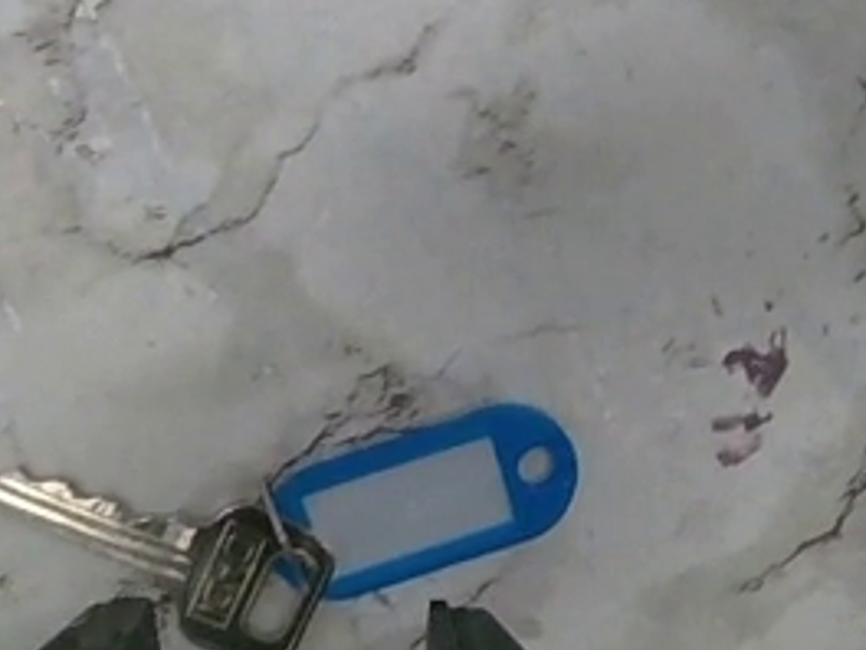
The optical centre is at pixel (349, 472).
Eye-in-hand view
Give three numbers, x, y, z, in millimetres: the position of the blue tag relative to the camera, with axes x right, y down, z forward. -> (14, 4, 196)
The camera defines the axes x right, y down, z forward. What's the position of the key relative to it in millimetres? -> (-15, 17, 197)
